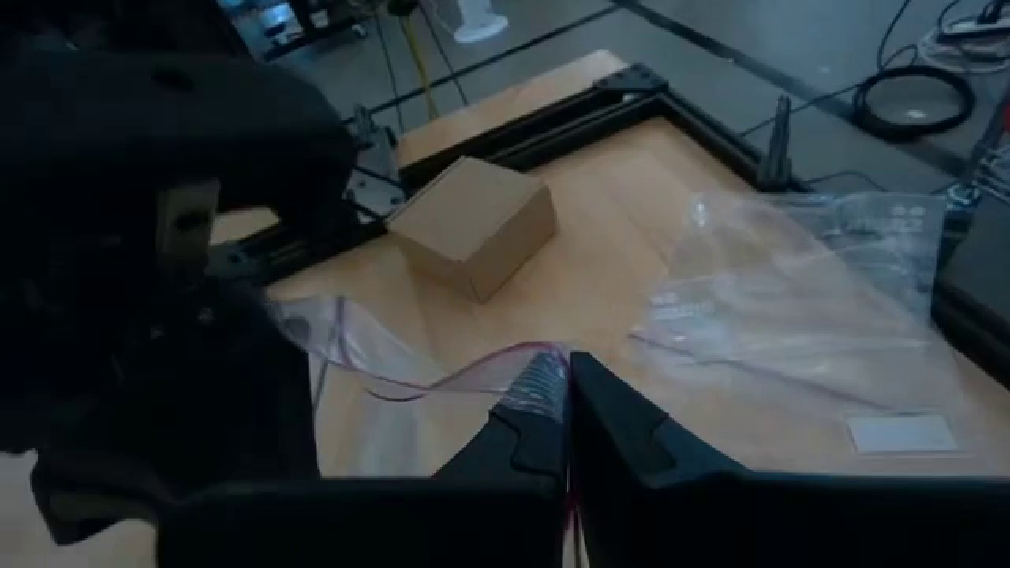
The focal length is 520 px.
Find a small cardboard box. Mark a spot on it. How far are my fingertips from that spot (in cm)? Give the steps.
Where the fingertips would meet: at (560, 373), depth ≈ 10.9 cm
Small cardboard box: at (475, 223), depth ≈ 41.5 cm
Forward = object depth − fingertip depth = 41.5 − 10.9 = 30.6 cm
Right of the fingertips ≈ -3.8 cm
Down from the fingertips ≈ -6.9 cm
Total distance = √(forward² + right² + down²) = √(30.6² + (-3.8)² + (-6.9)²) = 31.6 cm
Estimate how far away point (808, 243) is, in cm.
36.1
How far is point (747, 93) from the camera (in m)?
1.780
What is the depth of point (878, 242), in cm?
33.7
